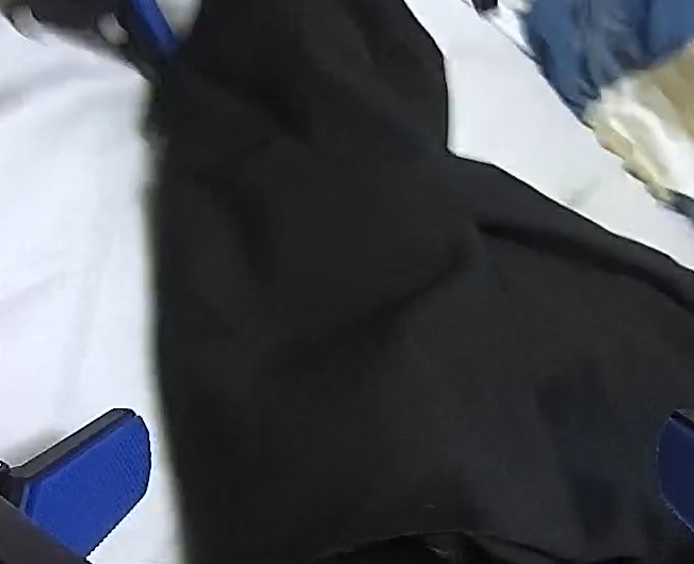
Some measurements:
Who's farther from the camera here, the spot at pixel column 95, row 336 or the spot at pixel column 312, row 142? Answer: The spot at pixel column 312, row 142.
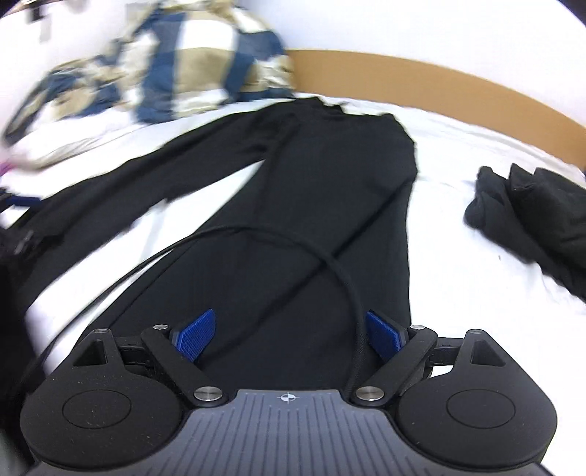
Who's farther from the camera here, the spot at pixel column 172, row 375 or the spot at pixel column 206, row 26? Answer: The spot at pixel column 206, row 26.
